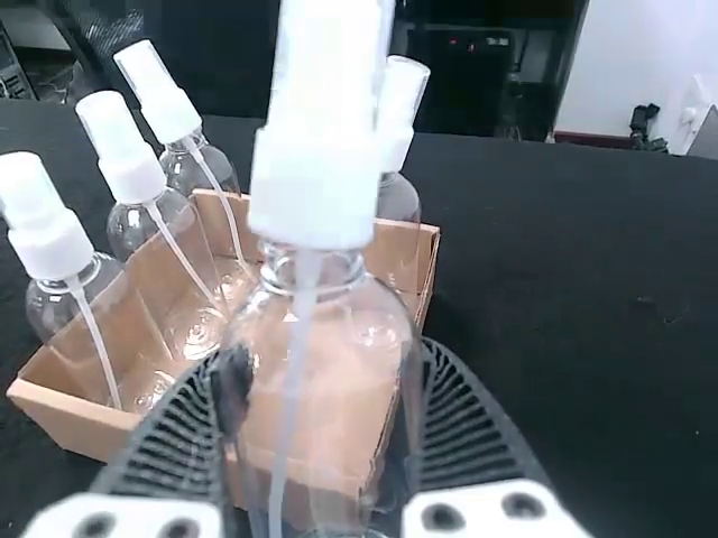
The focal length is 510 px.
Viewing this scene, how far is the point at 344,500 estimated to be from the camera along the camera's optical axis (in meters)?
0.112

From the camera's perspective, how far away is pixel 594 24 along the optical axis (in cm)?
141.4

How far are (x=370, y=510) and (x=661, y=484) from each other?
17.0 centimetres

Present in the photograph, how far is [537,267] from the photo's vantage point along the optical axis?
313 millimetres

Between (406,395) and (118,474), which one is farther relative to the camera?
(406,395)

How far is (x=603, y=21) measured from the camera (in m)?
1.403

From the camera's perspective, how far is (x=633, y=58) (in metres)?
1.400

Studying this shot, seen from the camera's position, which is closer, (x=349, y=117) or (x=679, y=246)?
(x=349, y=117)

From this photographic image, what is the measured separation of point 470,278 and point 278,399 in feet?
0.729

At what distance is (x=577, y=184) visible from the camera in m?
0.372

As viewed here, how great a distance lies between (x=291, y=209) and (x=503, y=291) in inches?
9.08

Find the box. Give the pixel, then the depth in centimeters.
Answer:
[67, 408], 21.0 centimeters

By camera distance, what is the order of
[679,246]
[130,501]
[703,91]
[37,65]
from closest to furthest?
[130,501] < [679,246] < [703,91] < [37,65]

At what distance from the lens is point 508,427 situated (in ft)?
0.312

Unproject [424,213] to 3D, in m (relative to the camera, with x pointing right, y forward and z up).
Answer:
(0.050, 0.355, 0.035)

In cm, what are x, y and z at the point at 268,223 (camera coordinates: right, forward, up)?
(-1.6, 9.6, 0.8)

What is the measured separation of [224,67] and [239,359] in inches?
31.71

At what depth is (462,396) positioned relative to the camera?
10.3cm
